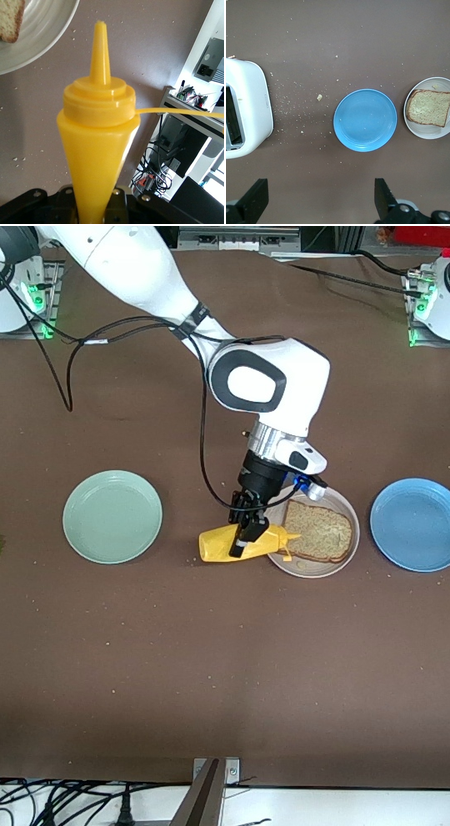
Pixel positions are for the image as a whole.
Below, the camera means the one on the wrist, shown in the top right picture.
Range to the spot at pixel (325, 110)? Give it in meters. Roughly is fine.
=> 0.56
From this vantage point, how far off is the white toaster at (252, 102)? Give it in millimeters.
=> 399
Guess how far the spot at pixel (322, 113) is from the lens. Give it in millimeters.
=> 563
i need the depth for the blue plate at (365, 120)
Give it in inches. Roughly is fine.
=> 23
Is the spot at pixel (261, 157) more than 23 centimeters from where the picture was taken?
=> Yes.
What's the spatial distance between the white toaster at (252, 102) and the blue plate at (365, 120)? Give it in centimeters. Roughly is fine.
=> 33
